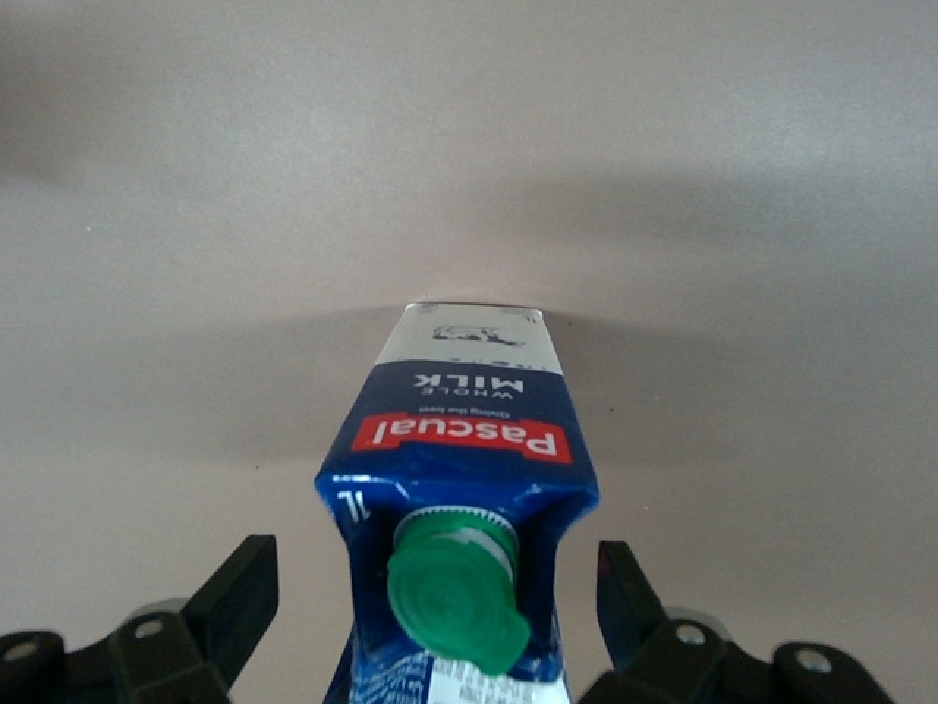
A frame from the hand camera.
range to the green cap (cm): 12
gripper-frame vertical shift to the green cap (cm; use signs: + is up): 2
